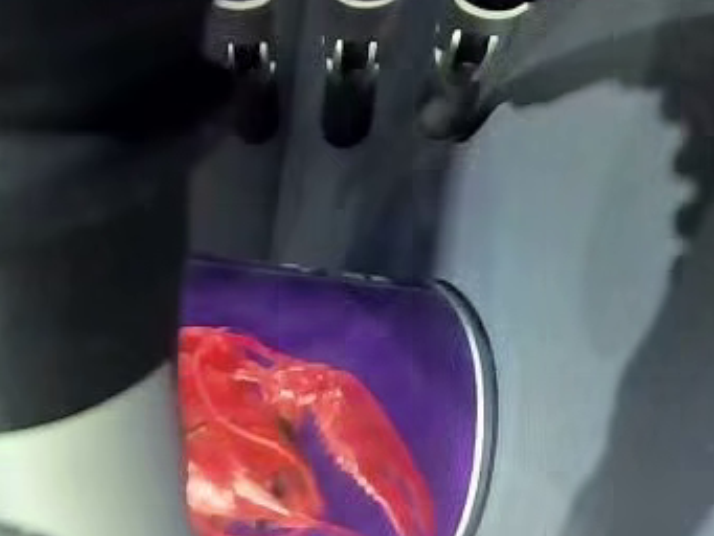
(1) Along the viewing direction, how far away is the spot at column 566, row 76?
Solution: It's 14.2 centimeters away.
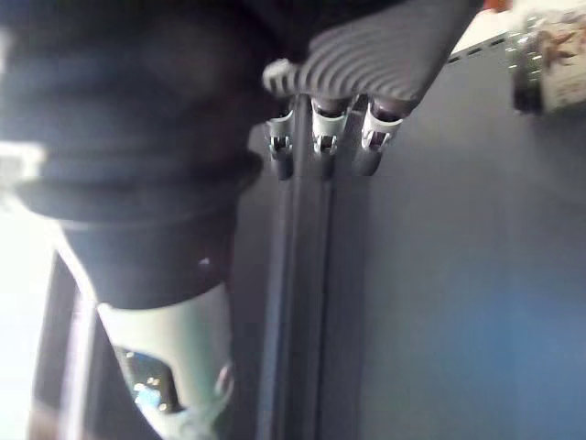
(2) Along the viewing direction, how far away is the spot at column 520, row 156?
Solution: It's 33.5 centimeters away.
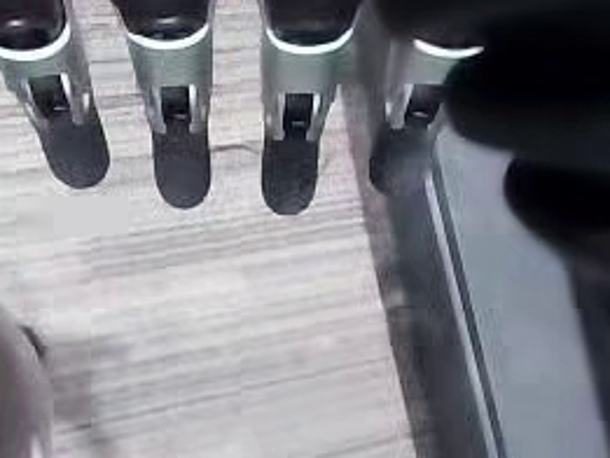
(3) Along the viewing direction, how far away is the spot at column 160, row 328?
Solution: It's 59.1 centimeters away.
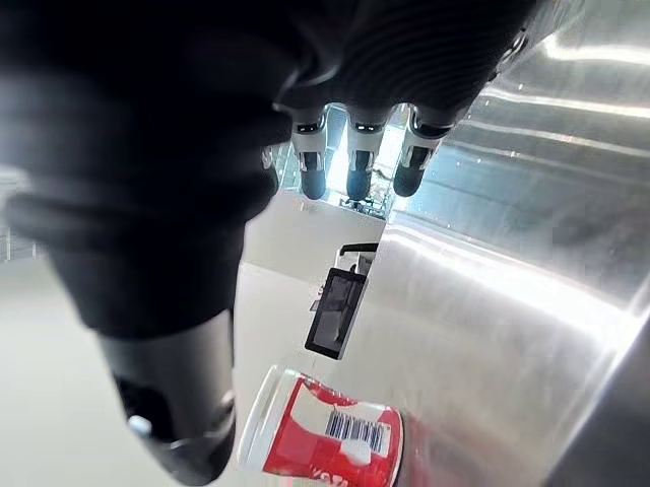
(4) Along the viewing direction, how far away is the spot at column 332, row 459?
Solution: It's 17.1 centimeters away.
